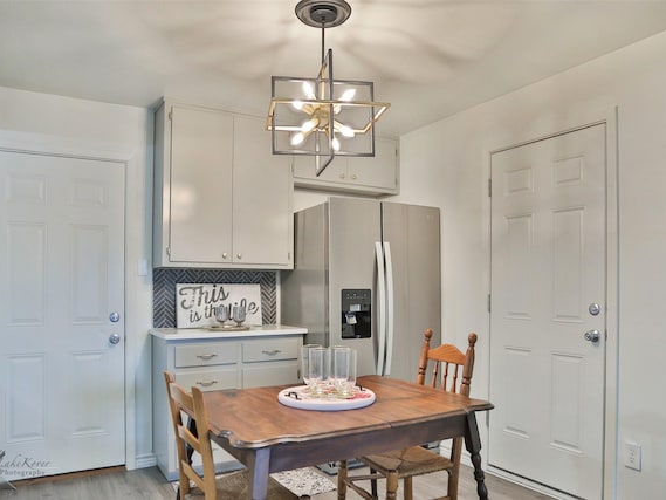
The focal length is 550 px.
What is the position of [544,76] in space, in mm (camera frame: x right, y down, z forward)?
(1240, -1014, 3191)

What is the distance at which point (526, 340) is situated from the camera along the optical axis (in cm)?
329

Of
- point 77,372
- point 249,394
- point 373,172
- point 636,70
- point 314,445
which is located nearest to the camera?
point 314,445

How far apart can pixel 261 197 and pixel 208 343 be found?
1072mm

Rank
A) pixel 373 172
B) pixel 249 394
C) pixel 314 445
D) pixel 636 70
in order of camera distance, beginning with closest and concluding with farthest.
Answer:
pixel 314 445
pixel 249 394
pixel 636 70
pixel 373 172

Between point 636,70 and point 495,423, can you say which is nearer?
point 636,70

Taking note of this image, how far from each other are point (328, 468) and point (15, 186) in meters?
2.63

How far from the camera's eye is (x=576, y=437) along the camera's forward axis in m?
2.98

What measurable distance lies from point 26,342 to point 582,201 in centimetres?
336

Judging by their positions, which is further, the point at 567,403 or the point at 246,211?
the point at 246,211

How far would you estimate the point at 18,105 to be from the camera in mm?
3364

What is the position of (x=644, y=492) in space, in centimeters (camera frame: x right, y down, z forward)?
(151, 117, 264)

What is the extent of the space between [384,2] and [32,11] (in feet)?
5.06

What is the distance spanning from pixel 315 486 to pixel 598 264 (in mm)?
2057

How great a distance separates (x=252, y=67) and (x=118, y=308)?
5.89 feet

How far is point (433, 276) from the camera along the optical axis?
3941 millimetres

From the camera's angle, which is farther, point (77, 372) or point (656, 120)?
point (77, 372)

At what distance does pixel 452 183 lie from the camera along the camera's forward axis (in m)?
3.92

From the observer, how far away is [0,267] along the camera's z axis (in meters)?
3.27

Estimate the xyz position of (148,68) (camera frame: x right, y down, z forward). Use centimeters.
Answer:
(-103, -101, 306)

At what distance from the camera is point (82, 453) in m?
3.46

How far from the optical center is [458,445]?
227 cm

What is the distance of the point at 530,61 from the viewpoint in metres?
2.96
